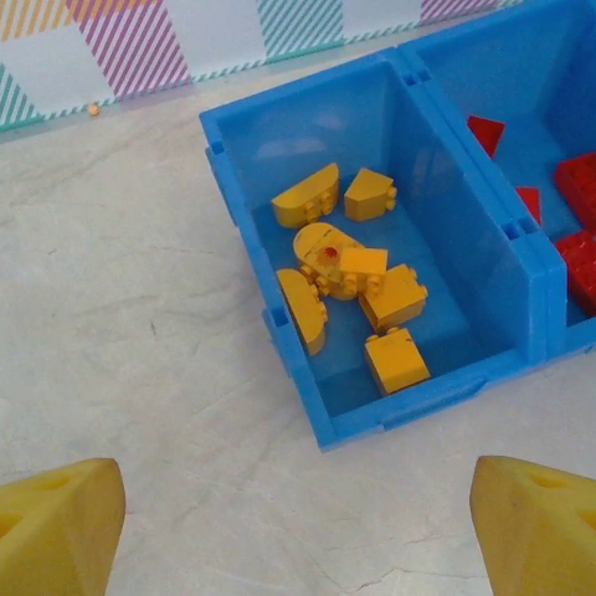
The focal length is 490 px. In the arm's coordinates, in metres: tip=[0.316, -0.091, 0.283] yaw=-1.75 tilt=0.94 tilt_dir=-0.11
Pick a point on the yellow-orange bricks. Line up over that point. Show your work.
Yellow-orange bricks: at (355, 281)
Spot straight below the gripper: (332, 532)
Gap right in the picture ≈ 0.025 m
Gap up in the picture ≈ 0.155 m
Picture right, in the arm's axes = (cos(yaw), sin(yaw)) = (cos(-1.75), sin(-1.75)) = (-0.178, -0.984)
Picture up, in the arm's axes = (-sin(yaw), cos(yaw)) = (0.984, -0.178)
Move = gap right × picture right + gap up × picture up = 0.025 × (-0.178, -0.984) + 0.155 × (0.984, -0.178) = (0.148, -0.052) m
Goal = tip + move = (0.316, -0.091) + (0.148, -0.052) = (0.464, -0.143) m
Length of the move = √(0.148² + (-0.052)²) = 0.157 m
Lined up before the move (within 0.02 m)? 0.157 ≥ 0.02, so no
